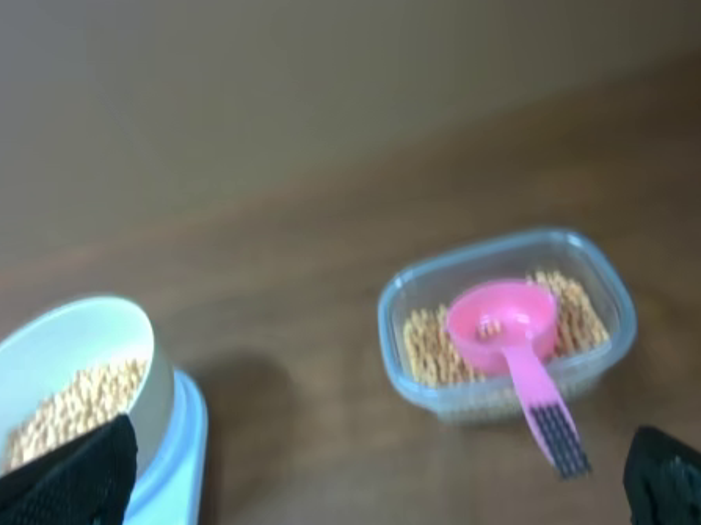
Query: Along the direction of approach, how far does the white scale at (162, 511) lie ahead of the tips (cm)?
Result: ~17.4 cm
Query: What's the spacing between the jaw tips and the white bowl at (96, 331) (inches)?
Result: ~15.8 in
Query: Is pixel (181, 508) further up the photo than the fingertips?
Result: No
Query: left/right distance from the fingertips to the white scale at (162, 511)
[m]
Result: Left: 0.154 m
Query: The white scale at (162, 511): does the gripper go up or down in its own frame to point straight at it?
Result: Down
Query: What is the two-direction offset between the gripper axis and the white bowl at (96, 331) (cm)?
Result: Left: 23.9 cm; down: 15.5 cm
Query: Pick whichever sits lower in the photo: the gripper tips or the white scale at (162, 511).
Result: The white scale at (162, 511)
